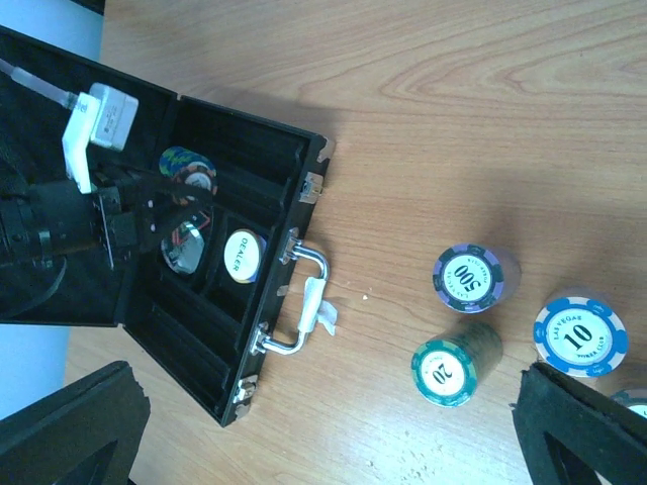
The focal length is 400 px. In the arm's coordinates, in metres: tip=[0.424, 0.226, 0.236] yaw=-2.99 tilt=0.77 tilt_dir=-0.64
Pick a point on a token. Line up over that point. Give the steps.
Token: pixel (475, 277)
Going straight down, the gripper lands at: (508, 308)
Gap right in the image ≈ -0.005 m
Gap up in the image ≈ 0.023 m
Image right, in the arm's axes = (cos(yaw), sin(yaw)) = (cos(-2.99), sin(-2.99)) = (-0.989, -0.151)
Image up, in the arm's axes = (-sin(yaw), cos(yaw)) = (0.151, -0.989)
Move = gap right × image right + gap up × image up = -0.005 × (-0.989, -0.151) + 0.023 × (0.151, -0.989) = (0.008, -0.022) m
Target = tip + move = (0.424, 0.226) + (0.008, -0.022) = (0.432, 0.204) m
Distance to move = √(0.008² + (-0.022)²) = 0.023 m
Already lined up (within 0.02 m)? 0.023 ≥ 0.02, so no
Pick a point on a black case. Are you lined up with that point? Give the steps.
Black case: pixel (196, 323)
Going straight down, the gripper lands at: (508, 308)
Gap right in the image ≈ -0.326 m
Gap up in the image ≈ -0.037 m
Image right, in the arm's axes = (cos(yaw), sin(yaw)) = (cos(-2.99), sin(-2.99)) = (-0.989, -0.151)
Image up, in the arm's axes = (-sin(yaw), cos(yaw)) = (0.151, -0.989)
Move = gap right × image right + gap up × image up = -0.326 × (-0.989, -0.151) + (-0.037) × (0.151, -0.989) = (0.317, 0.086) m
Target = tip + move = (0.424, 0.226) + (0.317, 0.086) = (0.741, 0.312) m
Distance to move = √(0.317² + 0.086²) = 0.328 m
Lined up (within 0.02 m)? 0.328 ≥ 0.02, so no
